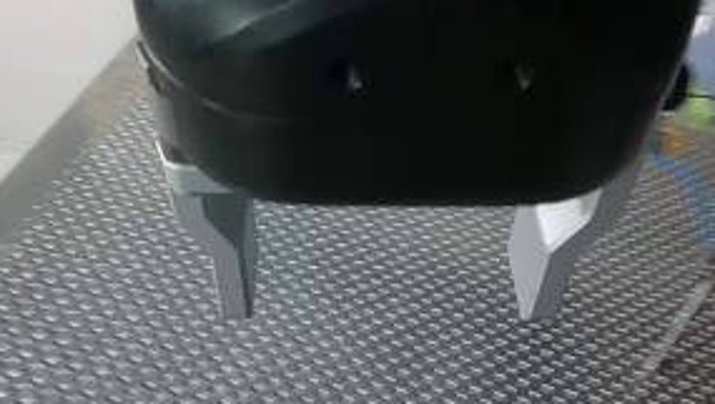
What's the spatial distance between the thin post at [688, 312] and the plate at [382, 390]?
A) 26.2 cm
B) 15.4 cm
A)
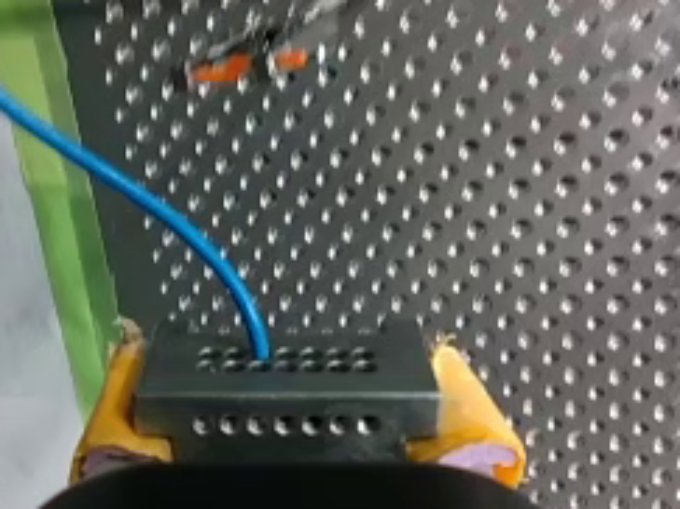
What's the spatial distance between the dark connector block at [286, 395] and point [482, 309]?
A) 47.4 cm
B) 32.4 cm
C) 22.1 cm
B)
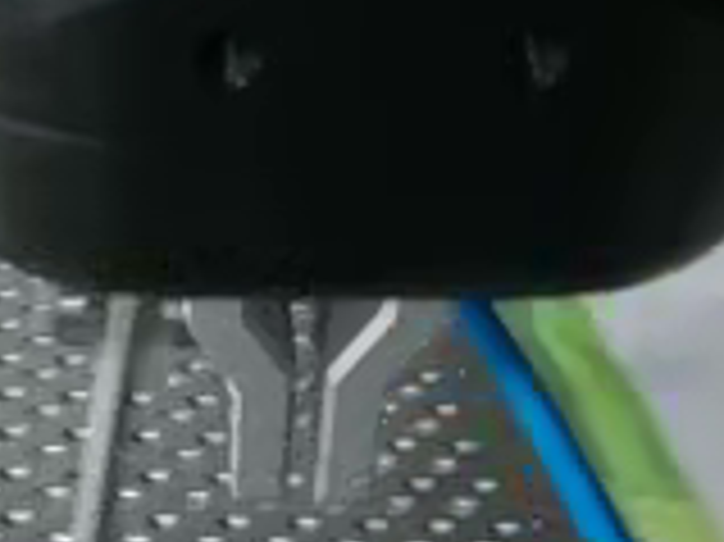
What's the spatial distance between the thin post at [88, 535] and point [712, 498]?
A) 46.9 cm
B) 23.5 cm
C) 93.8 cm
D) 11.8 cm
B)
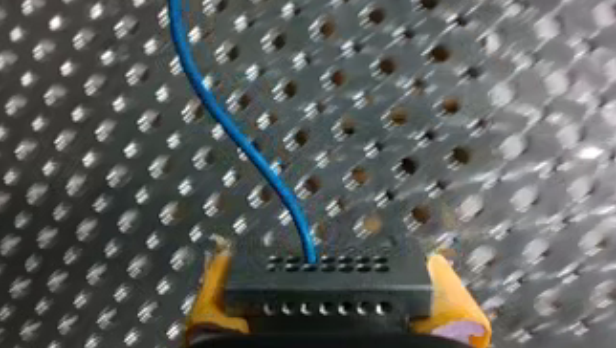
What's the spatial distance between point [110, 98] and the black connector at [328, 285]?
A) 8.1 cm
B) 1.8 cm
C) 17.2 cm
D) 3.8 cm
C)
